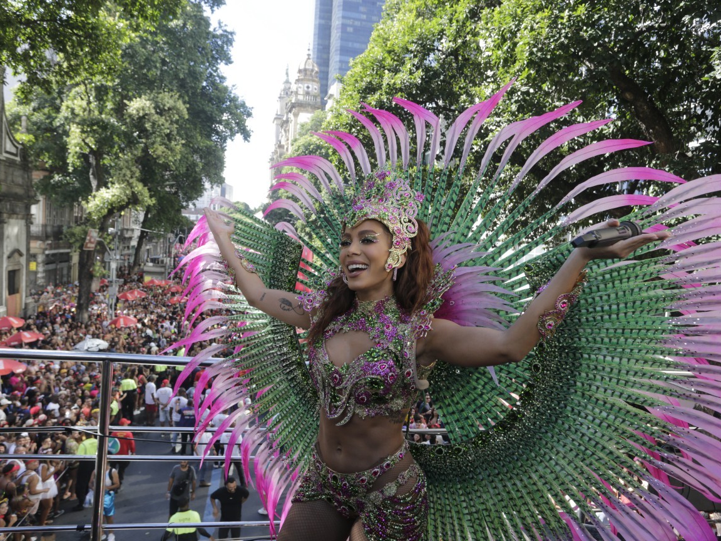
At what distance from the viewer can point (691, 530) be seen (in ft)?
6.10

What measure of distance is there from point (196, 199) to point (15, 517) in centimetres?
2255

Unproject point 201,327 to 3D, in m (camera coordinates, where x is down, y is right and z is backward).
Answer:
(0.28, -0.78, -2.92)

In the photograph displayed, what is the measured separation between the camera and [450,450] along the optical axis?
7.47ft

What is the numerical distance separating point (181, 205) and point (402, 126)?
25188 mm

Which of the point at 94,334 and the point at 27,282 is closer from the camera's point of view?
the point at 94,334

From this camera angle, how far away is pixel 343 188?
285 cm

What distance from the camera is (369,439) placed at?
212cm

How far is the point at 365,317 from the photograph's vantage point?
220cm

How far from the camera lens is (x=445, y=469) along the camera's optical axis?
2286 mm

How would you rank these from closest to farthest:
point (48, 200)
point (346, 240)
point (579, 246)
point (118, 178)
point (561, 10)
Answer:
1. point (579, 246)
2. point (346, 240)
3. point (561, 10)
4. point (118, 178)
5. point (48, 200)

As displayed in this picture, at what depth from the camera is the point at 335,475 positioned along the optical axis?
83.8 inches

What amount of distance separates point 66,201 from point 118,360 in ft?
77.6

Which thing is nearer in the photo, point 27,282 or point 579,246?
point 579,246

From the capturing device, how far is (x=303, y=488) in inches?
87.4

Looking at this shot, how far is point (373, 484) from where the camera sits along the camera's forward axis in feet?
6.83

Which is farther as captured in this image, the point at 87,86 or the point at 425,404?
the point at 87,86

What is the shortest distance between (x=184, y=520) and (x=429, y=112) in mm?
4328

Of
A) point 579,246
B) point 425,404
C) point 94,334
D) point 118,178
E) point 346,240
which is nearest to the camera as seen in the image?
point 579,246

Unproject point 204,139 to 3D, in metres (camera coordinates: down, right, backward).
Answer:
(-5.45, -6.46, -24.73)

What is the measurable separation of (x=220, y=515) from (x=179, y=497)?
23.0 inches

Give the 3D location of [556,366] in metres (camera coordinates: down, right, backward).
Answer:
(0.33, 0.68, -2.07)

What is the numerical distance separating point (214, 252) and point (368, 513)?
1474mm
